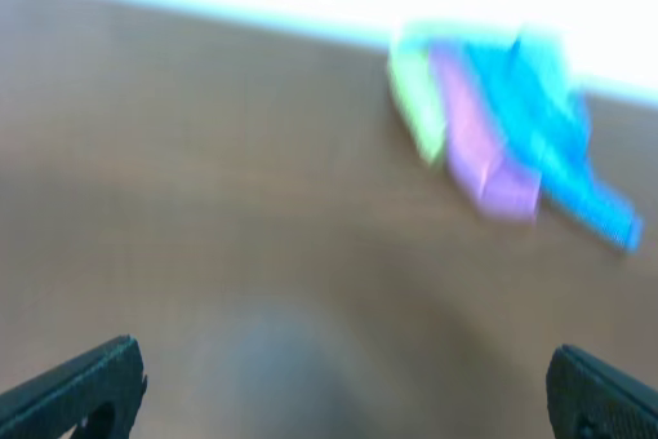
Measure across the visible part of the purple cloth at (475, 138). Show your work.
True span: about 5.3 cm
Edge pixels: (446, 158), (495, 125)
Span in pixels = sqrt((495 - 446)^2 + (158 - 125)^2) = 59 px
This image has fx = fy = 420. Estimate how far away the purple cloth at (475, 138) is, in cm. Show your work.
Distance = focal length * true span / span in pixels = 420 * 5.3 / 59 = 37.7 cm
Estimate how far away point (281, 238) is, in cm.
30.0
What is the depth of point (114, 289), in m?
0.249
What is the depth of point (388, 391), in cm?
23.8
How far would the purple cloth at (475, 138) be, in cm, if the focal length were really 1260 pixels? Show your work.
Distance = focal length * true span / span in pixels = 1260 * 5.3 / 59 = 113.2 cm
